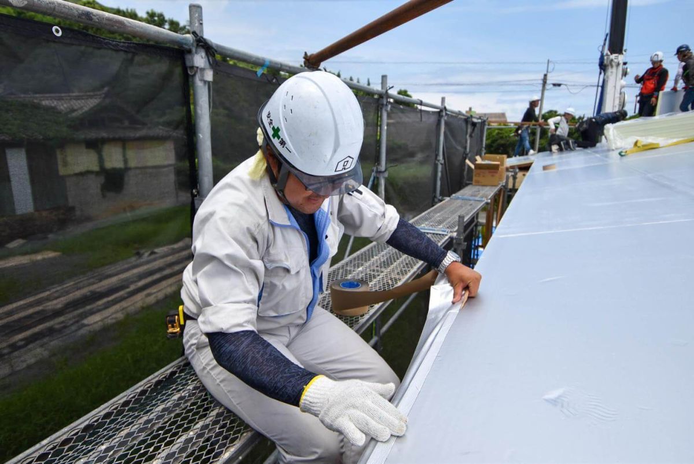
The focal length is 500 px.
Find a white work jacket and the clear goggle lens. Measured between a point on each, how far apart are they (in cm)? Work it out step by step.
White work jacket: at (268, 253), depth ≈ 116.6 cm
Clear goggle lens: at (330, 181), depth ≈ 112.5 cm
Offset in the image plane ≈ 21.8 cm
Depth offset = 116.6 - 112.5 = 4.1 cm
Straight-line distance = sqrt(offset in the image plane^2 + depth offset^2) = sqrt(21.8^2 + 4.1^2) = 22.2 cm
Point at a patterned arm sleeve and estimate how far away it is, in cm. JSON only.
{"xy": [259, 365], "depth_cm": 96.7}
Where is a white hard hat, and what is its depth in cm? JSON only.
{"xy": [315, 132], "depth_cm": 107.1}
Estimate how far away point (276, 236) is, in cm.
116.8
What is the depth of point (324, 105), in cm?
107.3
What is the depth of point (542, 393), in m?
0.813
